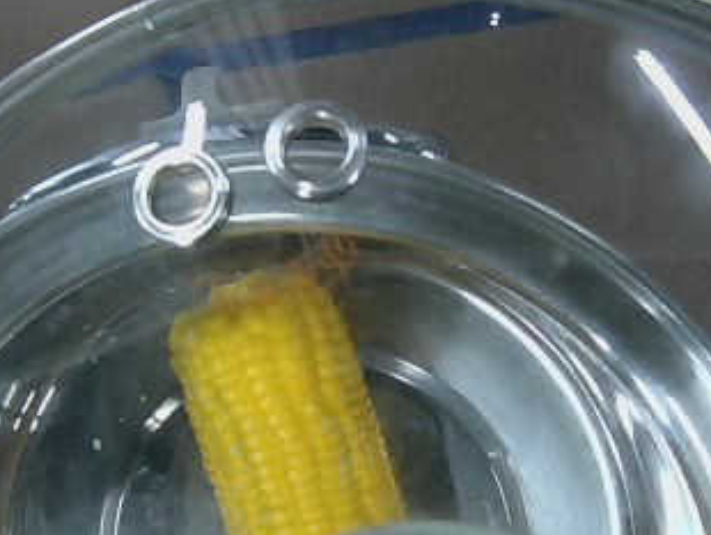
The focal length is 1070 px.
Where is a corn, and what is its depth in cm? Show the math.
Position in the image: (264, 359)
Endpoints: (200, 446), (366, 391)
Size in pixels = sqrt((366 - 200)**2 + (446 - 391)**2) = 175 px
Physical size ~ 4.6 cm
Distance from the camera = focal length * physical size / size in pixels = 1070 * 4.6 / 175 = 28.1 cm
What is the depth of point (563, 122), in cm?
35.8
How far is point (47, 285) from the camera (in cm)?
22.3
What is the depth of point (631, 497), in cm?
26.8
